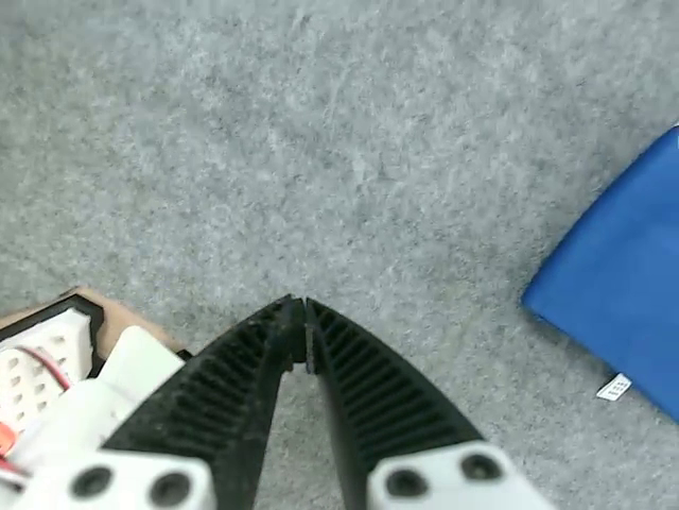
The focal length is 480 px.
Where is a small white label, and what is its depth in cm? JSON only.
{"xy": [612, 387], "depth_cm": 26.7}
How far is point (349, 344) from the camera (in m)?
0.11
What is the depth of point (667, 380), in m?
0.26
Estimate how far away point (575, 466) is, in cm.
28.1
